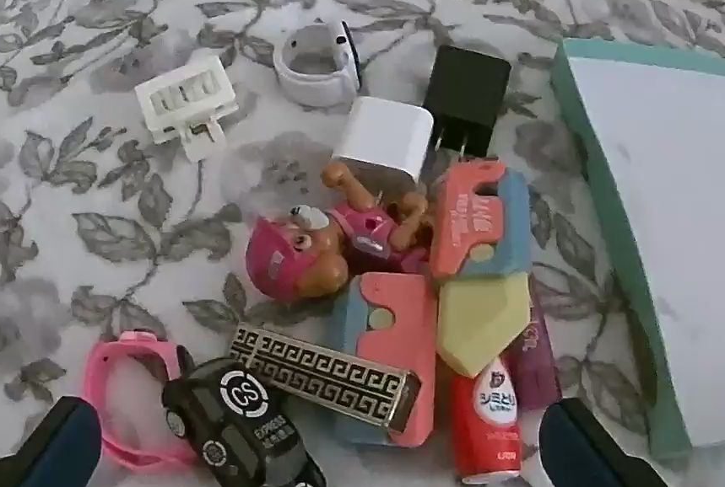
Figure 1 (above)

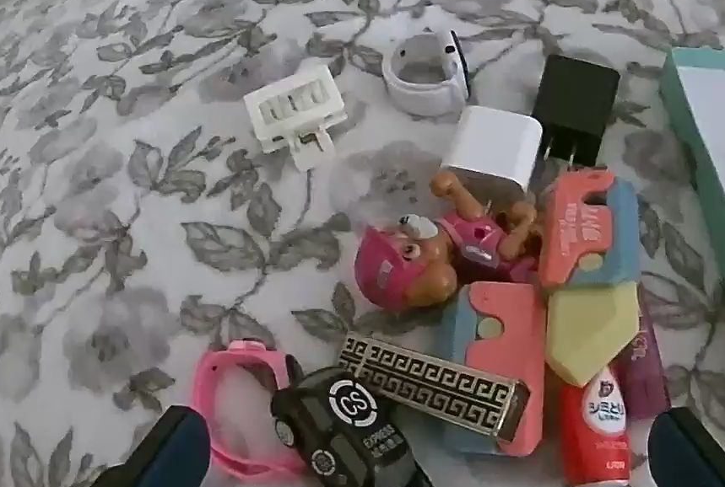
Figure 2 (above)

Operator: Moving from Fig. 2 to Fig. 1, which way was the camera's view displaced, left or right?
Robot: right
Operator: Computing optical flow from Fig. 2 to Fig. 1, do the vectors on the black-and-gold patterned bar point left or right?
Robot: left
